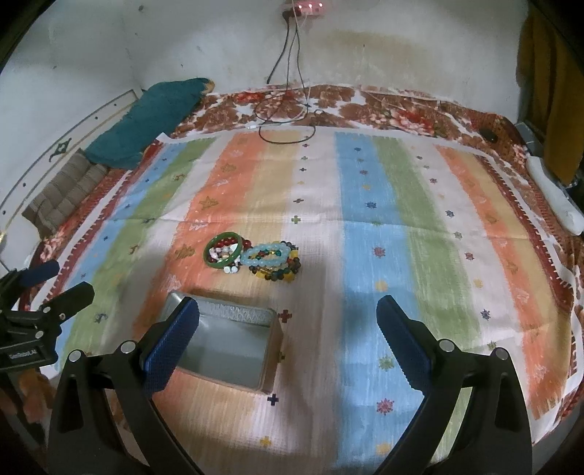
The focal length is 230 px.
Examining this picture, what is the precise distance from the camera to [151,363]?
0.198ft

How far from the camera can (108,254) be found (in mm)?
377

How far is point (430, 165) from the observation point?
50.5 centimetres

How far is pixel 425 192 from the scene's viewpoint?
17.05 inches

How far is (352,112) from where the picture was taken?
0.707 meters

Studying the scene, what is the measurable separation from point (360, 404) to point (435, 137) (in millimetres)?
824

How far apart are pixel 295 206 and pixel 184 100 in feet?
2.682

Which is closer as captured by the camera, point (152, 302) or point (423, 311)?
point (423, 311)

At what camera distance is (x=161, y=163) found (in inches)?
23.84

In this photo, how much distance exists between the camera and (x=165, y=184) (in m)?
0.520

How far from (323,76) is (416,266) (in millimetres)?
886

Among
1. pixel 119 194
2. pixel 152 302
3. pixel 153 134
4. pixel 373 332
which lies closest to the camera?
pixel 373 332

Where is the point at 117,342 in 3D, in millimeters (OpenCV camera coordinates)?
(-275, 163, 248)

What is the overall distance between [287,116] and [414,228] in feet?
1.959

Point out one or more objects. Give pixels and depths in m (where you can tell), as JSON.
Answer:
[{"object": "striped cloth", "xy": [402, 205], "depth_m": 0.408}, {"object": "green bangle", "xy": [223, 255]}, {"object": "light-blue bead bracelet", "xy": [267, 256]}, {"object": "open empty metal tin", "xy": [226, 350], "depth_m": 0.257}]

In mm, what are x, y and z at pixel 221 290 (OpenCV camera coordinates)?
(-105, 77, 320)

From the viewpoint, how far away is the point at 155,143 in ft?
2.193

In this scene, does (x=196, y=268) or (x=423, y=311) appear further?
(x=196, y=268)
